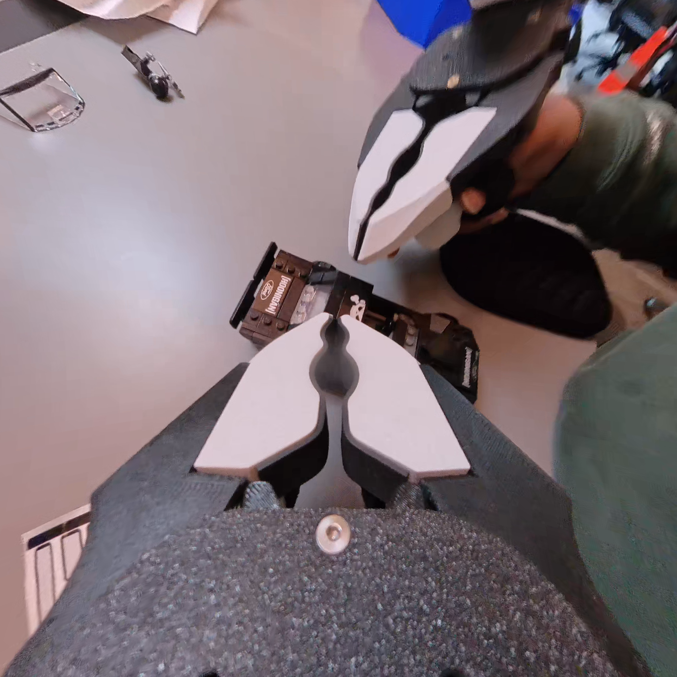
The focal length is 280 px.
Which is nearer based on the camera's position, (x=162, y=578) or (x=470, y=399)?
(x=162, y=578)

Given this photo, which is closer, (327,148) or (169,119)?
(169,119)

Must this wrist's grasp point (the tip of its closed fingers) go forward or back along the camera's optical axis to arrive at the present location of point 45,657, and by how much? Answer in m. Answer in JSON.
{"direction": "back", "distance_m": 0.105}

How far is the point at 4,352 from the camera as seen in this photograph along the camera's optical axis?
14.6 cm

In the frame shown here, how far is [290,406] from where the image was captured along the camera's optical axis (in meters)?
0.08

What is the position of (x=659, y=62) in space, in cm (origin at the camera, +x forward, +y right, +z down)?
(215.1, 243.2, -209.2)

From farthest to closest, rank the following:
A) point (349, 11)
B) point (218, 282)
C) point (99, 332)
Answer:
point (349, 11) → point (218, 282) → point (99, 332)

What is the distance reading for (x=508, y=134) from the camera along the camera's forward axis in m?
0.13

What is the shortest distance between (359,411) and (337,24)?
1.832 ft

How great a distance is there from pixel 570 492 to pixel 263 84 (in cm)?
44.1

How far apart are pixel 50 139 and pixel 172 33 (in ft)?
0.62

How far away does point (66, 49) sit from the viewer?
0.783 ft

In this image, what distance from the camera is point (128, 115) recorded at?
0.754 ft

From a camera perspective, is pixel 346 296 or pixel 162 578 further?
pixel 346 296

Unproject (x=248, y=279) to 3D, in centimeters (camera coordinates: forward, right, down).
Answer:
(20.2, -6.4, -4.2)

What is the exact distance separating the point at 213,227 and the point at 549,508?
0.772ft

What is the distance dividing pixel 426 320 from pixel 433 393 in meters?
0.11

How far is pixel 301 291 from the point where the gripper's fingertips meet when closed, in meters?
0.05

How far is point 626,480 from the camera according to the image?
0.488ft

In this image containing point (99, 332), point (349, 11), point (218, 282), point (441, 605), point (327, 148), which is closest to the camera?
point (441, 605)

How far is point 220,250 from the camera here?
205mm

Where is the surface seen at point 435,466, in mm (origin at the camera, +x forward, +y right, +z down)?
(64, 22, 29)

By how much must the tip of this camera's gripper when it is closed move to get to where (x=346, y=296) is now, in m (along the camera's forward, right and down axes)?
(0.031, 0.006, -0.016)

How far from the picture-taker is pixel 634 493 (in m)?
0.14

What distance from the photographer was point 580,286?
272 mm

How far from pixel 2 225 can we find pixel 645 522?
14.86 inches

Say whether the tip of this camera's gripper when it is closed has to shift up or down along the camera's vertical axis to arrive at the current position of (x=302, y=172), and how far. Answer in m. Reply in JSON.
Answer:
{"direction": "up", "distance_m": 0.142}
